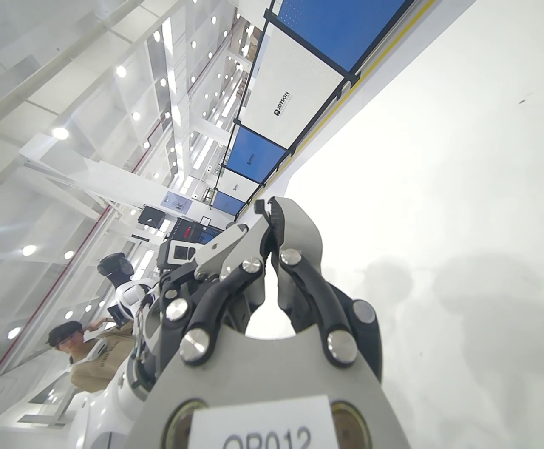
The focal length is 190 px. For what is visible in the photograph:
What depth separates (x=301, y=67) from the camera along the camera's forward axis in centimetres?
182.7

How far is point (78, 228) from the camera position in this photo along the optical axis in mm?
3926

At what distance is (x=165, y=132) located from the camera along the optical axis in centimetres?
488.1

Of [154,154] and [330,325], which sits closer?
[330,325]

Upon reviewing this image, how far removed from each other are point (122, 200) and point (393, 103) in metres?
4.077

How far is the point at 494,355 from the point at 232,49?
7.093 meters

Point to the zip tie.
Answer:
[258, 208]

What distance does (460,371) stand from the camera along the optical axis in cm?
14.0

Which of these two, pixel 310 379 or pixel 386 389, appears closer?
pixel 310 379

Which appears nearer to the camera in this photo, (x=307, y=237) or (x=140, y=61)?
(x=307, y=237)

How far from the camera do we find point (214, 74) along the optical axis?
17.120 ft

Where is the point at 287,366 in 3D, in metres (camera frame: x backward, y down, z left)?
(-0.055, 0.045, -0.001)

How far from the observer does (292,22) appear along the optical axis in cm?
157.6

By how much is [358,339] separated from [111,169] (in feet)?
14.257

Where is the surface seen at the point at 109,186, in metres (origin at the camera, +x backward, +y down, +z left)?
(-3.137, -0.406, 2.886)

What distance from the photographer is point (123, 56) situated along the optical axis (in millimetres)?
2916

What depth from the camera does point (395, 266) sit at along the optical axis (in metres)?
0.218

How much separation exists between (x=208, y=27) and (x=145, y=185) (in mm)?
4326
